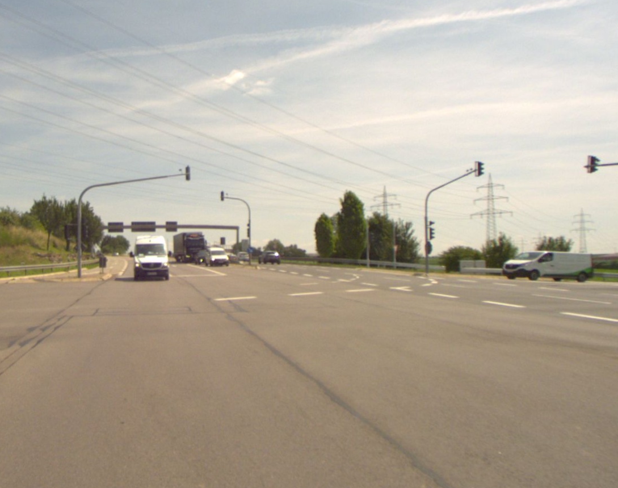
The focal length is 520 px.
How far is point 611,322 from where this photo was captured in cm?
1425

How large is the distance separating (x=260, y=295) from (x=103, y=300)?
5702 mm

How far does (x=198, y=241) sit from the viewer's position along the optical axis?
65.4 meters

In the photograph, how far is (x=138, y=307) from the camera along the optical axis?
15.0 m

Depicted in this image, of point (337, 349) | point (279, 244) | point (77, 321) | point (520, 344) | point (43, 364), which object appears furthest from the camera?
point (279, 244)

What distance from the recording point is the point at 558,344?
10.3 metres

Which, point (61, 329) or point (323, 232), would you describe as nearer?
point (61, 329)

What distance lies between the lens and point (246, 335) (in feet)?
32.6

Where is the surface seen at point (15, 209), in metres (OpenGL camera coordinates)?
(-29.72, 3.69, -46.74)

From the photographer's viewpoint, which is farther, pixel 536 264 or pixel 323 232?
pixel 323 232

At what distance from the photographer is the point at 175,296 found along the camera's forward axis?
1858 cm

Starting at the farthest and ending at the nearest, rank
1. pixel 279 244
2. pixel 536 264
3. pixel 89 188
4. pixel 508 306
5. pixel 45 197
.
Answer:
pixel 279 244 > pixel 45 197 > pixel 536 264 > pixel 89 188 > pixel 508 306

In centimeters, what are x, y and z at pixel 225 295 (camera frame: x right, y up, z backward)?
(-316, -189, -1881)

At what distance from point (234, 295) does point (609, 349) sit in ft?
37.4

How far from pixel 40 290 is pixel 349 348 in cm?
1780

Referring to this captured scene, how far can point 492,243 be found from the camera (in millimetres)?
73110

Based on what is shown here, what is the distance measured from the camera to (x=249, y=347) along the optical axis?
878 cm

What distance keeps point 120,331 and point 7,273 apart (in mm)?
30935

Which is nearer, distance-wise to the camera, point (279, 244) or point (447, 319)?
point (447, 319)

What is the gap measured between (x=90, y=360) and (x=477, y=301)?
14149 millimetres

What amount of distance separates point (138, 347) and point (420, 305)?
33.7 feet

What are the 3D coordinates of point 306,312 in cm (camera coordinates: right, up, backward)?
(-22, -178, -1395)

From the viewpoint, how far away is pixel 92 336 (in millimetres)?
9523
